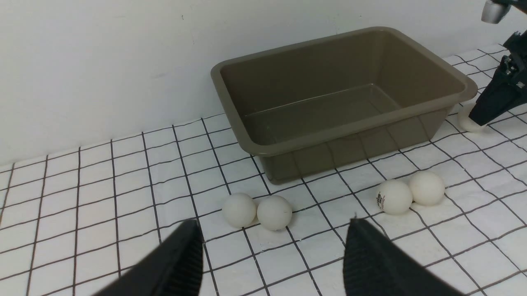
For the plain ball near (275, 211), the width is 4.0 cm.
